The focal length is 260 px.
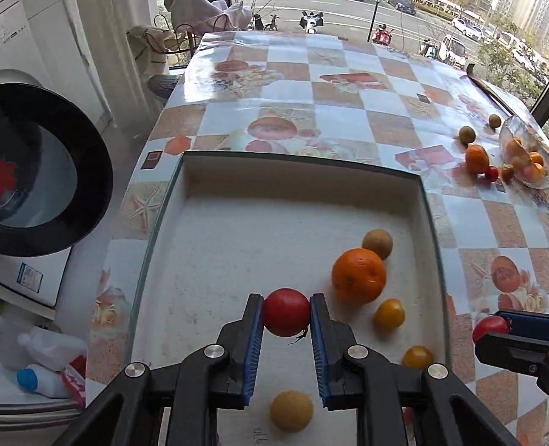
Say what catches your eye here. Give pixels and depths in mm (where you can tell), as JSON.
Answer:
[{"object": "red tomato", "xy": [286, 311], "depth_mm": 108}, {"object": "washing machine", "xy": [24, 173]}, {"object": "white tray", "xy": [242, 241], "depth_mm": 205}, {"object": "brown round fruit", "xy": [376, 243], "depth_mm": 184}]

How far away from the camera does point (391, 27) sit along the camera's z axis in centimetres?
233.7

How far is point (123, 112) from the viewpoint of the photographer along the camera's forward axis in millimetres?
921

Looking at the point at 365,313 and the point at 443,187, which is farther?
the point at 443,187

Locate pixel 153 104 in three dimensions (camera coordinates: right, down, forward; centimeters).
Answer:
(-50.3, -49.2, 92.9)

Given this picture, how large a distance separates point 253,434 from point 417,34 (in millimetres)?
3762

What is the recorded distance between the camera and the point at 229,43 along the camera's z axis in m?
0.392

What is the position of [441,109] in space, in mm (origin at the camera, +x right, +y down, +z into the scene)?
(259, -182, 323)

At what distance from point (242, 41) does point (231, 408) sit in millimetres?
510

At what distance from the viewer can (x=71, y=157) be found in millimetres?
390

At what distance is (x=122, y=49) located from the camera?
2.207 feet

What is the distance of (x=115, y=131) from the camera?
1099mm

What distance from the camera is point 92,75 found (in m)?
0.881

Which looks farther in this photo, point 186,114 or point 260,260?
point 186,114

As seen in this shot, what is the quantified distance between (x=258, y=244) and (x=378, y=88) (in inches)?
11.93

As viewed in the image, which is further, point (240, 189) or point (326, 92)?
point (326, 92)

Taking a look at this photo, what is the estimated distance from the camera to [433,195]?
23.8cm

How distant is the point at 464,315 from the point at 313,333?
0.566ft
